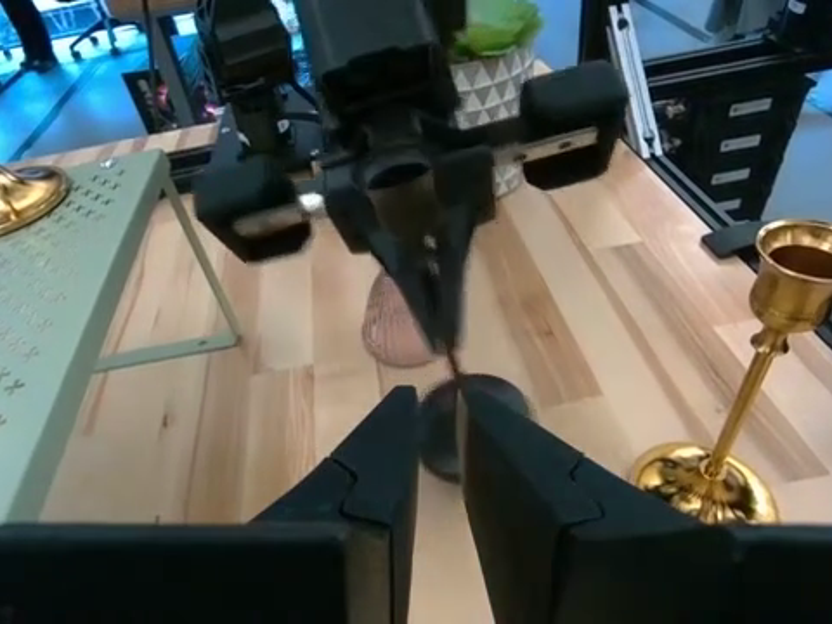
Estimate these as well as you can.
**Question:** Taking the slim stem located at (768, 340) as zero, is the gripper's sideways error toward the camera's left or right?
**Answer:** Left.

**Question:** Poking the slim stem located at (768, 340) so it moves away from the image's vertical centre line: right or left side?
**Answer:** Left.

